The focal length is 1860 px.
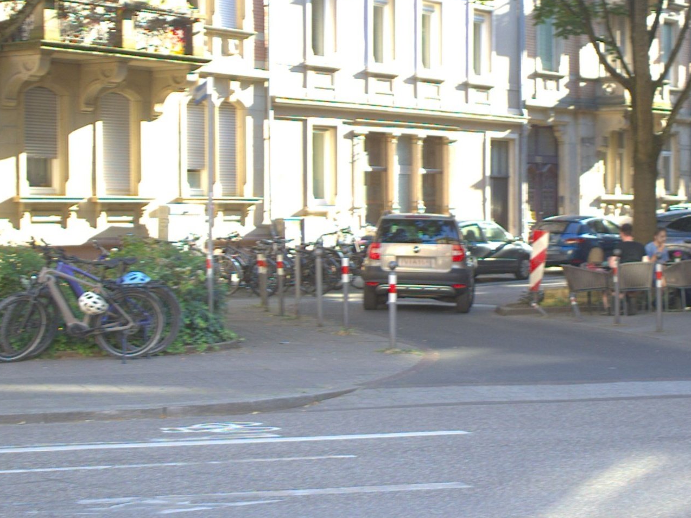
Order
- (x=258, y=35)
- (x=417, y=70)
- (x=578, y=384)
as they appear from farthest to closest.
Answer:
(x=417, y=70), (x=258, y=35), (x=578, y=384)

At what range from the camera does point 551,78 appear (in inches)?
2055

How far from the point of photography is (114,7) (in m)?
36.7

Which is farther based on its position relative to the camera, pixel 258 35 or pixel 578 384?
pixel 258 35

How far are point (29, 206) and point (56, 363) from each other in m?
16.5

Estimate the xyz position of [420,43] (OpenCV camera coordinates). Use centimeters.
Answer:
(188, -536, 4644)

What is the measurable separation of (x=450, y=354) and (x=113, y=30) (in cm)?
1801

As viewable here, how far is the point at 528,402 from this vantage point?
1675cm

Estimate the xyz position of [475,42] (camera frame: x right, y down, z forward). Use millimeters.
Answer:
(3416, -5649, 48797)

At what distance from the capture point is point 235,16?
4026 cm

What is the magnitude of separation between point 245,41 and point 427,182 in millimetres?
8498

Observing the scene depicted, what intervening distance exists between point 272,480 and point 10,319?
8.02 metres

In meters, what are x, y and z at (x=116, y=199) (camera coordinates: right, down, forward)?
(-4.53, -1.16, 36.66)

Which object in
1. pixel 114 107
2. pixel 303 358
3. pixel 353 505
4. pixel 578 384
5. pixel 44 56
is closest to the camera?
pixel 353 505

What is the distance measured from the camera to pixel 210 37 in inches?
1476

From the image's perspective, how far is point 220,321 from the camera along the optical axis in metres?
20.1

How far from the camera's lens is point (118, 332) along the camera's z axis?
18857mm

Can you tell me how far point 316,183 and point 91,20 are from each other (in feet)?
30.4

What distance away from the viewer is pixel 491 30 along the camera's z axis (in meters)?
50.2

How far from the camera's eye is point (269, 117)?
4109cm

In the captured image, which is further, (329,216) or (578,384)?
(329,216)

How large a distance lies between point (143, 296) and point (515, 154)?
108 feet

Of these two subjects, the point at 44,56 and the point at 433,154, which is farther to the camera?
the point at 433,154
